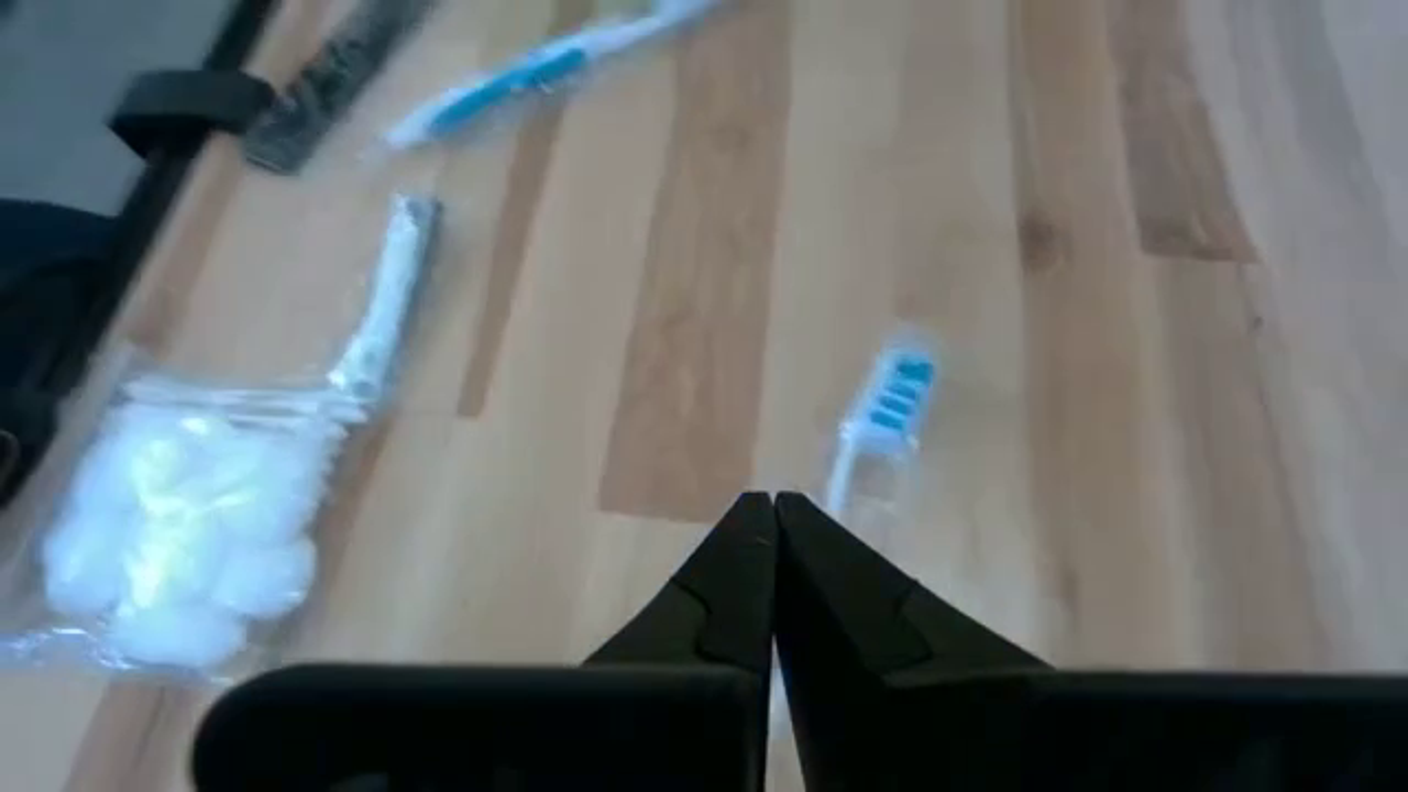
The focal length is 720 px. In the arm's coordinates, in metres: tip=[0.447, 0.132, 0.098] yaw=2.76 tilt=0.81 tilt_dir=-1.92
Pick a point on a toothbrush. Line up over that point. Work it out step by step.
Toothbrush: pixel (883, 425)
Spot straight below the gripper: (751, 624)
Error right in the picture ~ 0.043 m
Error up in the picture ~ 0.062 m
Picture right, in the arm's axes = (cos(yaw), sin(yaw)) = (cos(2.76), sin(2.76)) = (-0.928, 0.372)
Picture up, in the arm's axes = (-sin(yaw), cos(yaw)) = (-0.372, -0.928)
Move = error right * picture right + error up * picture up = 0.043 * (-0.928, 0.372) + 0.062 * (-0.372, -0.928) = (-0.063, -0.042) m
Goal = tip + move = (0.447, 0.132) + (-0.063, -0.042) = (0.384, 0.090) m
Distance to move = sqrt((-0.063)**2 + (-0.042)**2) = 0.076 m
Already lined up (within 0.02 m)? 0.076 >= 0.02, so no
